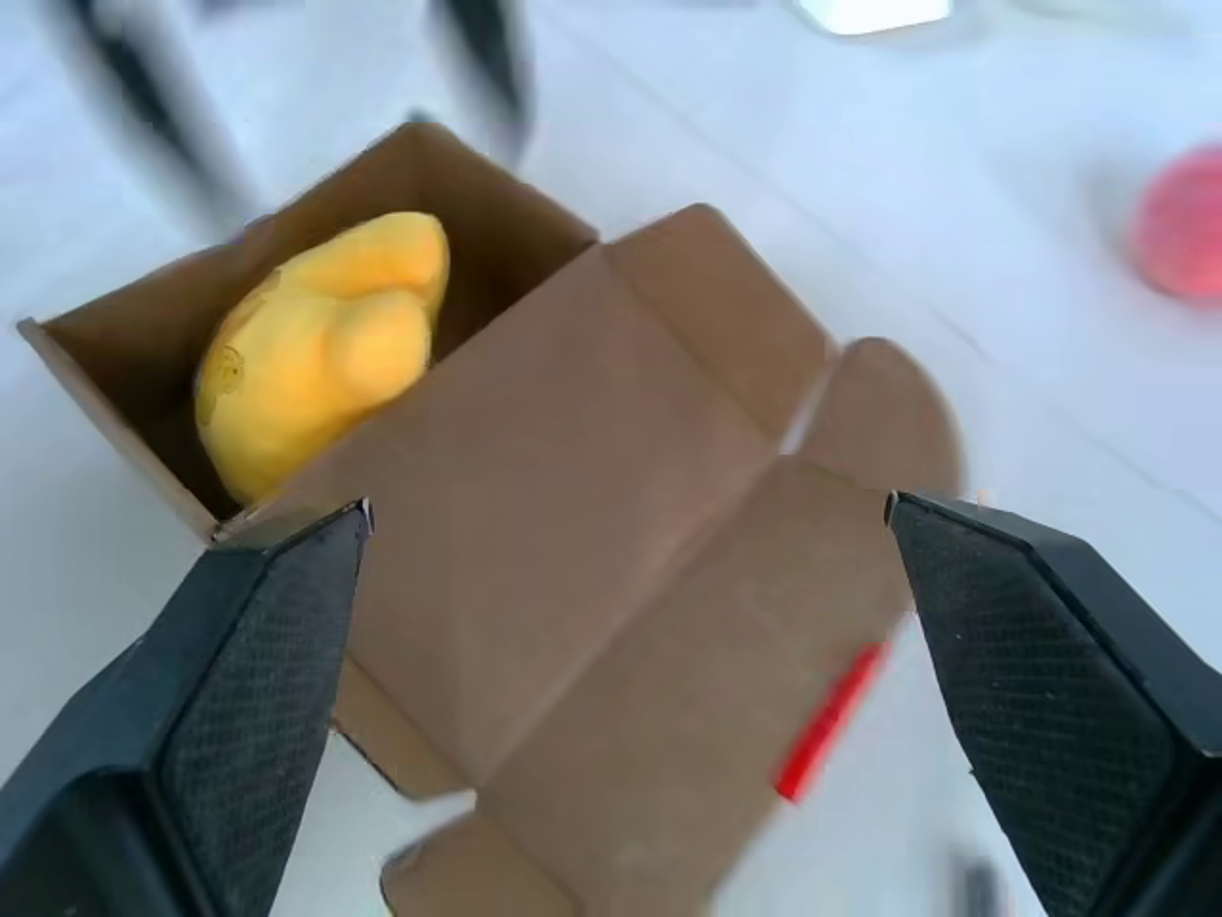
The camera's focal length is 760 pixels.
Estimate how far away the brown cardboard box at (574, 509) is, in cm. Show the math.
Real span ≈ 23.9 cm
Edge pixels: (353, 165), (768, 811)
Span in the image = √((768 − 353)² + (811 − 165)²) = 768 px
Distance from the camera = focal length × real span / span in the image = 760 × 23.9 / 768 = 23.7 cm
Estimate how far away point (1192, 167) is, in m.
0.319
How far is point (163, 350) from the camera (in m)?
0.234
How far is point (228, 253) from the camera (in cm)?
23.1
